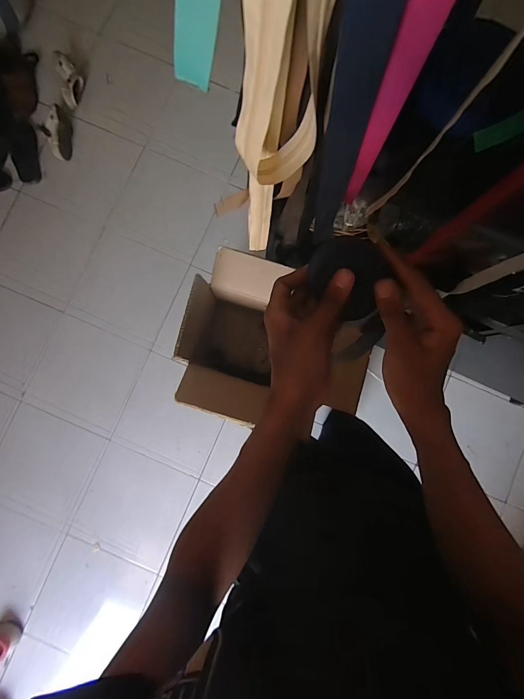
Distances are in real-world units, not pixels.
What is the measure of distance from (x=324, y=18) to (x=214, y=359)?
73.0 centimetres

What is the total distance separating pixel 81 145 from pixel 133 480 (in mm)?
1433

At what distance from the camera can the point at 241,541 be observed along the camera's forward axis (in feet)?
1.03

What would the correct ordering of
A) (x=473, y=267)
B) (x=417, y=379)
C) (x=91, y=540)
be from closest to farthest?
(x=417, y=379) → (x=473, y=267) → (x=91, y=540)

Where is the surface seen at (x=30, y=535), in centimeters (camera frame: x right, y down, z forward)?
(-93.6, 75.2, 131.3)

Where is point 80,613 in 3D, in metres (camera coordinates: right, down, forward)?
(-0.688, 0.998, 1.230)

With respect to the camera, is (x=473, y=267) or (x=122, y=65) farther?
(x=122, y=65)

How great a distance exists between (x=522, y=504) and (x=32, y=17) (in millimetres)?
2892

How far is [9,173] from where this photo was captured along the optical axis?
4.534 feet

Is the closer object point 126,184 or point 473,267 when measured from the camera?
point 473,267

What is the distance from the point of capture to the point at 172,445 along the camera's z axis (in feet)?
4.46

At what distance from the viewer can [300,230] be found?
1.727 feet

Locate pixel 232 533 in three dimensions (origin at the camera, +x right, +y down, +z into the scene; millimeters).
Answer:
(-27, 174, 307)

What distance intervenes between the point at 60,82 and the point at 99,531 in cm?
179.4

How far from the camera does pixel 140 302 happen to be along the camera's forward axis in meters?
1.37

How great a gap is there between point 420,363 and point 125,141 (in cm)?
159.1

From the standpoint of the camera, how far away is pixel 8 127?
135.1cm

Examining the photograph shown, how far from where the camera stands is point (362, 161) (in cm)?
36.8

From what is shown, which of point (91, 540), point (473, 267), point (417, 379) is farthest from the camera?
point (91, 540)

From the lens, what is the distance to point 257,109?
256 millimetres

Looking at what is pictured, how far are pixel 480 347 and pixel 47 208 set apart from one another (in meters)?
1.88

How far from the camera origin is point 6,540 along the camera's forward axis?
1307mm

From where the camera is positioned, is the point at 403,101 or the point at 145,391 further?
the point at 145,391
